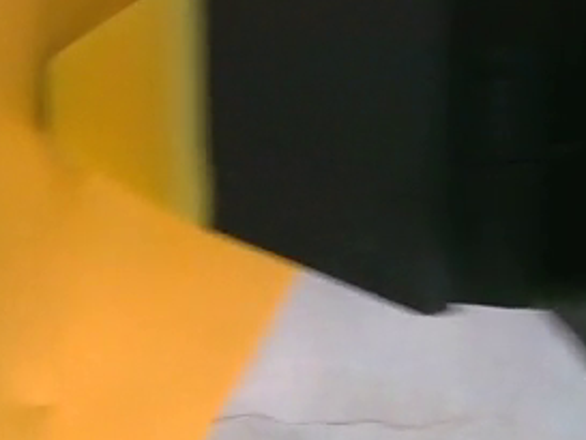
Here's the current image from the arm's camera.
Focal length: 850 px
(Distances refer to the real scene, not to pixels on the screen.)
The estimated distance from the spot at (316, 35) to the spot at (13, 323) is 0.072 meters.
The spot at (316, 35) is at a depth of 0.109 meters.
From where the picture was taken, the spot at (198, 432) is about 0.172 meters away.
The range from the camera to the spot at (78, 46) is 0.129 meters.
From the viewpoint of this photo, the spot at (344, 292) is 0.199 meters away.
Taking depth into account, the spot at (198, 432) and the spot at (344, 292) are 0.049 meters apart.
